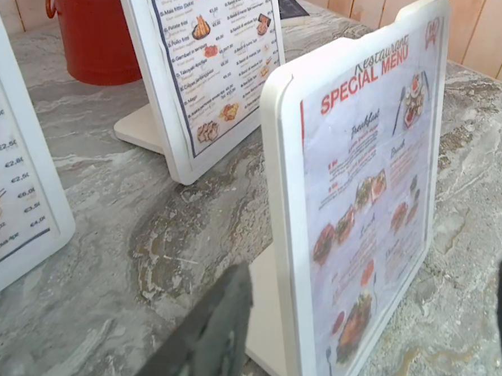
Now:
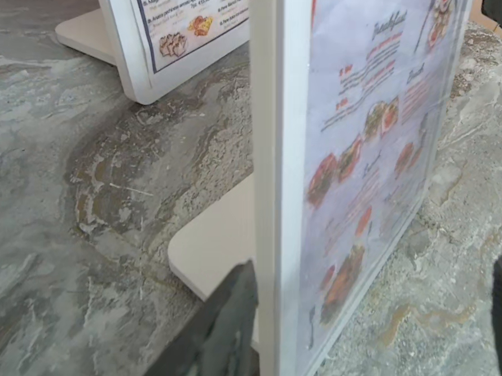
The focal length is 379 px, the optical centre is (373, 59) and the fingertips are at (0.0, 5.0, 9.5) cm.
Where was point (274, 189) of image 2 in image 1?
[287, 256]
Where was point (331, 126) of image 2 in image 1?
[326, 204]
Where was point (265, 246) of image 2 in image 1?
[287, 298]
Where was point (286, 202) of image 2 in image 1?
[299, 264]
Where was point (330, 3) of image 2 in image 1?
[314, 127]
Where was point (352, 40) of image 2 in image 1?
[335, 144]
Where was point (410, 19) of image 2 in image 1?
[383, 113]
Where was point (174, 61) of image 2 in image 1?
[209, 145]
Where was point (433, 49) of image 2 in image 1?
[411, 126]
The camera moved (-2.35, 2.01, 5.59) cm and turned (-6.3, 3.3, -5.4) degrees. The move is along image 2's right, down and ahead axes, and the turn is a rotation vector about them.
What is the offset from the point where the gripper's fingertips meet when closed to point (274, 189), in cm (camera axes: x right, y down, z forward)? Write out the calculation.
In image 1: (287, 256)
Lens distortion: small, but non-square pixels can throw off triangulation
Depth by eye ≈ 10.7 cm
Right of the camera ≈ -2.8 cm
Down from the camera ≈ 3.4 cm
Offset = (right, down, depth) - fingertips = (-2.8, 3.4, 10.7) - (0.0, 5.0, 9.5) = (-2.8, -1.6, 1.2) cm
Between the fingers? no
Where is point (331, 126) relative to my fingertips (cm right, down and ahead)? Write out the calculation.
In image 1: (326, 204)
Lens distortion: small
Corrected for the turn = (326, 204) rotated by (6.3, -3.3, 5.4) degrees = (294, 153)
Shift in x = 294 - 331 = -37 px
Pixels from centre = 294 - 373 = -79 px
Depth = (focal length * move right - pixels from centre * move ahead) / shift = (379 * (-2.35) - (-79) * 5.59) / (-37) = (-890.65 - (-441.61)) / (-37) = -449.04 / (-37) = 12.1 cm
Right of the camera = (x - centre x) * depth / focal length = (331 - 373) * 12.1 / 379 = -1.3 cm
Down from the camera = (y - centre y) * depth / focal length = (126 - 59) * 12.1 / 379 = 2.1 cm
Offset = (right, down, depth) - fingertips = (-1.3, 2.1, 12.1) - (0.0, 5.0, 9.5) = (-1.3, -2.9, 2.6) cm
Between the fingers? no
